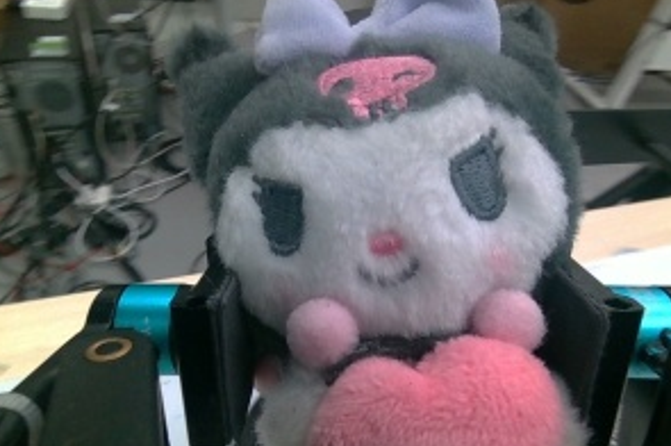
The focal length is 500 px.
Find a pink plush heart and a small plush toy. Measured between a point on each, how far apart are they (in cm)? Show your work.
Pink plush heart: at (437, 433), depth ≈ 6.0 cm
Small plush toy: at (383, 155), depth ≈ 7.8 cm
Offset across the image ≈ 3.8 cm
Depth offset = 7.8 - 6.0 = 1.8 cm
Distance = √(offset across the image² + depth offset²) = √(3.8² + 1.8²) = 4.2 cm
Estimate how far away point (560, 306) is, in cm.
8.2
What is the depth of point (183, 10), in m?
2.135
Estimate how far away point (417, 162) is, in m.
0.078
